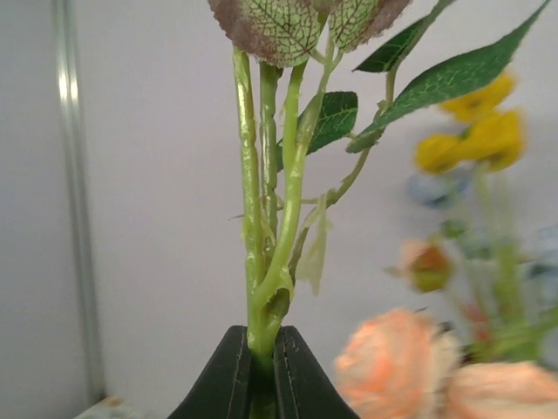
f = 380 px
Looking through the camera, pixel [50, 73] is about 71.5 cm away.
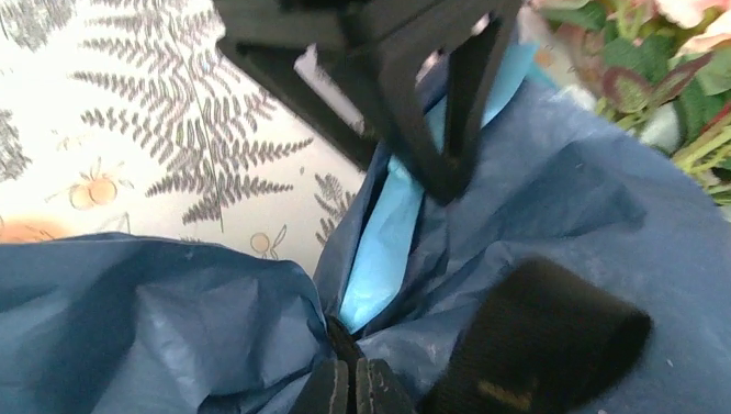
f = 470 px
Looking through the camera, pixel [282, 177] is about 21.5 cm away.
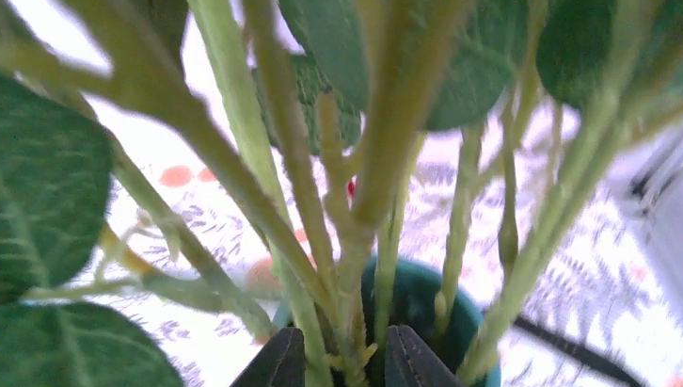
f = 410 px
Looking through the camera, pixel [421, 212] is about 43.8 cm away.
